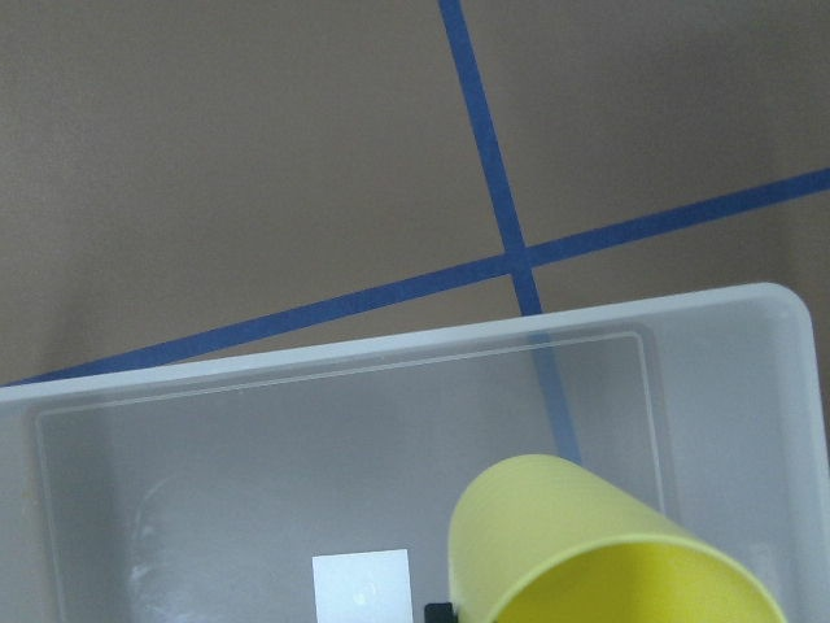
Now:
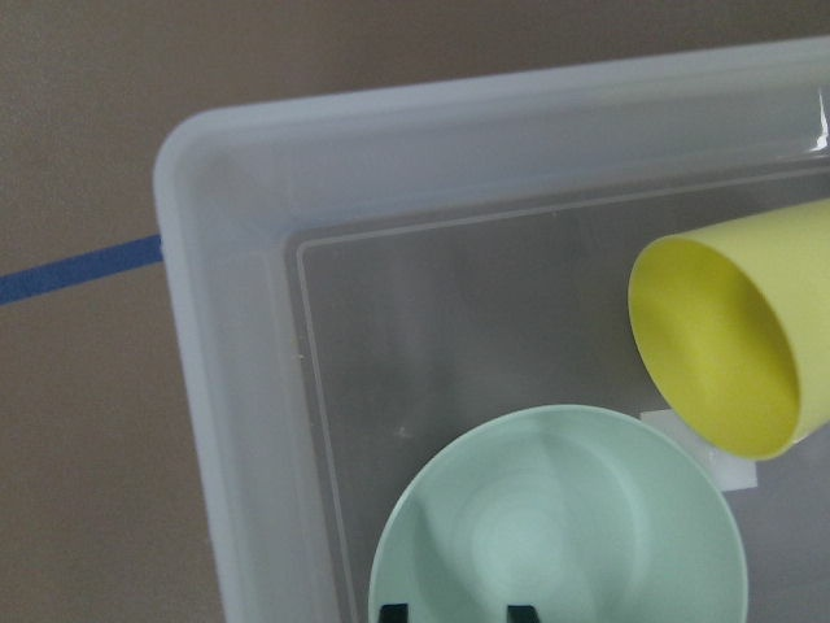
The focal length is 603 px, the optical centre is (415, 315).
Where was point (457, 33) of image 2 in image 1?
[165, 242]
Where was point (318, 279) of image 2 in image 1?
[49, 440]
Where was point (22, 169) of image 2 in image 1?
out of view
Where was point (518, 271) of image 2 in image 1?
[209, 437]
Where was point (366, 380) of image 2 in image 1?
[85, 522]
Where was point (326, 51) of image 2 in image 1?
[61, 258]
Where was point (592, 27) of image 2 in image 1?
[277, 236]
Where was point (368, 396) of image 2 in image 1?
[87, 534]
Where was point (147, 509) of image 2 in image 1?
out of view
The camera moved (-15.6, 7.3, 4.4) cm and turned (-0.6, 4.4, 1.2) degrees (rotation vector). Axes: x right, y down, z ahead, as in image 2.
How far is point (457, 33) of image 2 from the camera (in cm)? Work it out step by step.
In image 1: (165, 242)
Lens distortion: small
With the camera's turn undone = (165, 242) rotated by (0.6, -4.4, -1.2) degrees = (107, 239)
Parallax in x = 107 − 457 = -350 px
Pixels from centre = 107 − 415 = -308 px
Depth = (focal length × move right − pixels from centre × move ahead) / parallax = (603 × (-15.6) − (-308) × 4.4) / (-350) = (-9406.8 − (-1355.2)) / (-350) = -8051.6 / (-350) = 23.0 cm
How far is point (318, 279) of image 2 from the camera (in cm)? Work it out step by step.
In image 1: (49, 440)
Lens distortion: small
With the camera's turn undone = (49, 440) rotated by (0.6, -4.4, -1.2) degrees = (-14, 448)
Parallax in x = -14 − 318 = -332 px
Pixels from centre = -14 − 415 = -429 px
Depth = (focal length × move right − pixels from centre × move ahead) / parallax = (603 × (-15.6) − (-429) × 4.4) / (-332) = (-9406.8 − (-1887.6)) / (-332) = -7519.2 / (-332) = 22.6 cm
